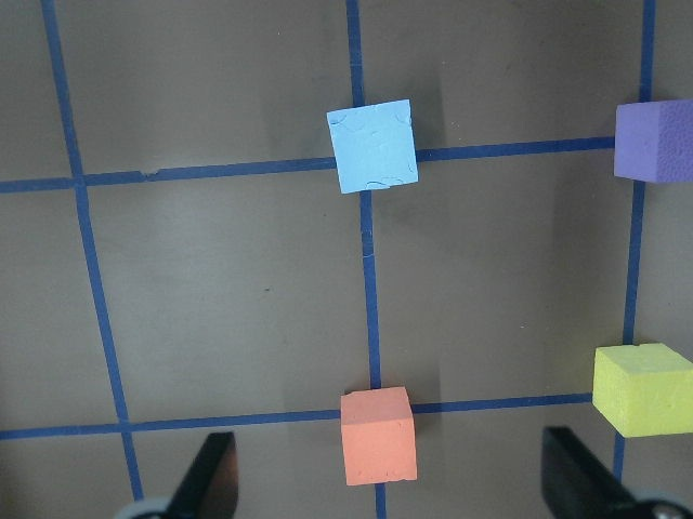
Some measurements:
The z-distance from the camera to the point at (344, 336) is 18.4 in.
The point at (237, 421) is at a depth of 19.2 in.
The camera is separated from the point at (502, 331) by 18.3 in.
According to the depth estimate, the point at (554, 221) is 17.4 in from the camera.
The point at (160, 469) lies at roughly 19.7 in from the camera.
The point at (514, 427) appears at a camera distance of 19.3 in.
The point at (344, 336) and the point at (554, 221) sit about 8.4 in from each other.
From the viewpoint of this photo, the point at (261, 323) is 18.2 in away.
